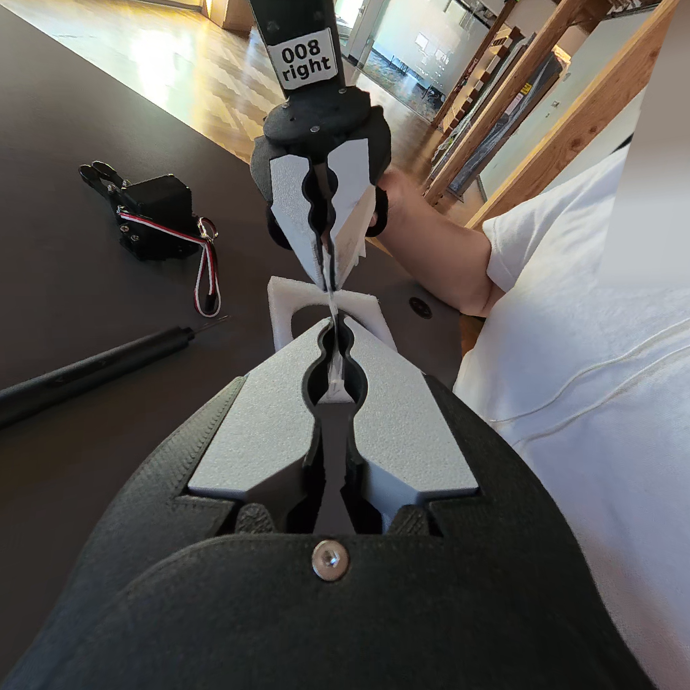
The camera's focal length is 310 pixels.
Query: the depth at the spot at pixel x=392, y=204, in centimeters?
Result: 30.0
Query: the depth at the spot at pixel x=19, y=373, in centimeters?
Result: 15.5
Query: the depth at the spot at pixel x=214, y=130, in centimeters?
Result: 261.8
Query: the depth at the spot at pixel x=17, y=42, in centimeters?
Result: 31.2
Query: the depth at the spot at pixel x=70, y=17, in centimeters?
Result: 256.2
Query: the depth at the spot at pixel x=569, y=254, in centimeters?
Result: 25.8
